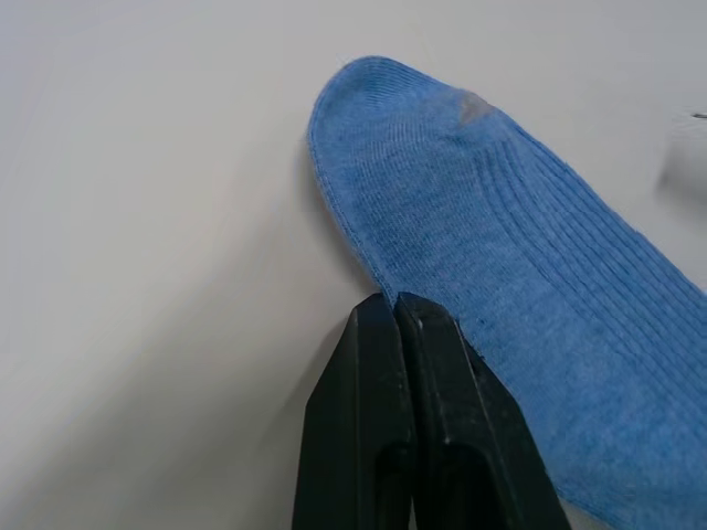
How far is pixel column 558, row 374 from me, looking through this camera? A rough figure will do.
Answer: 10 centimeters
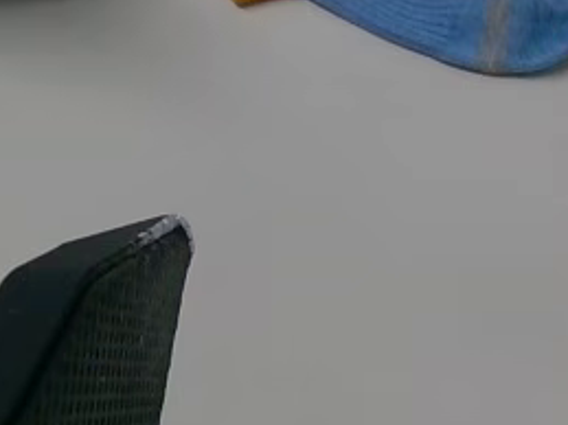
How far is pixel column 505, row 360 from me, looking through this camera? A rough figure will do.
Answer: 19 centimeters
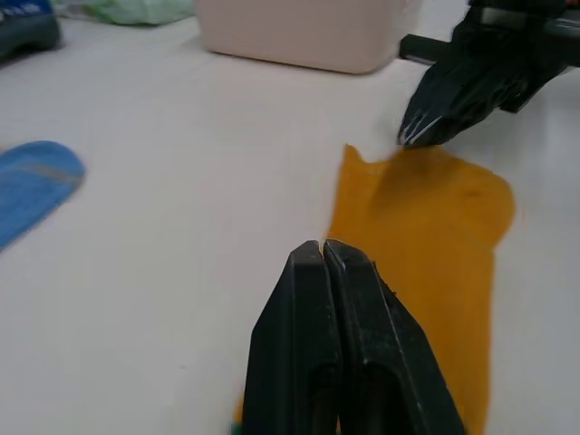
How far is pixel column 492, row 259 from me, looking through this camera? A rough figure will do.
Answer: 16 centimeters
